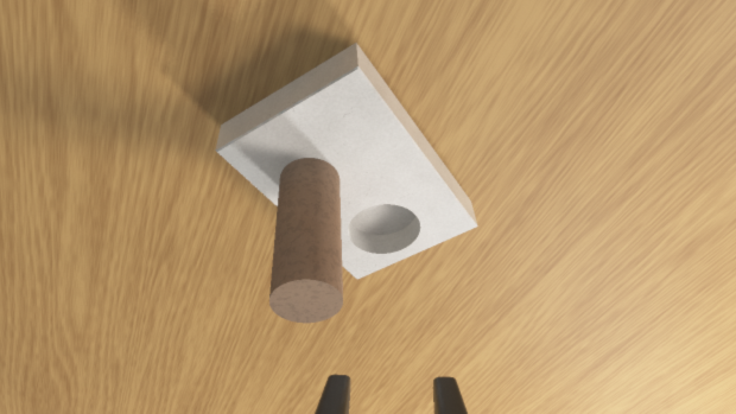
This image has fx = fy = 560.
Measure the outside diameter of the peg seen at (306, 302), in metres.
0.020 meters.
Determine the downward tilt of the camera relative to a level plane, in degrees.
45°.
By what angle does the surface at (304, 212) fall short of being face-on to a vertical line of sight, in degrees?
90°.
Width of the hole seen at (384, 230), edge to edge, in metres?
0.026 meters.
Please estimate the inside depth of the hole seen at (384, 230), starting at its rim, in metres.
0.010 meters.
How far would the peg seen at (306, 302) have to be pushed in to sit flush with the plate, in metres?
0.048 meters.
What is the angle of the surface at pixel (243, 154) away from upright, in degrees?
90°.
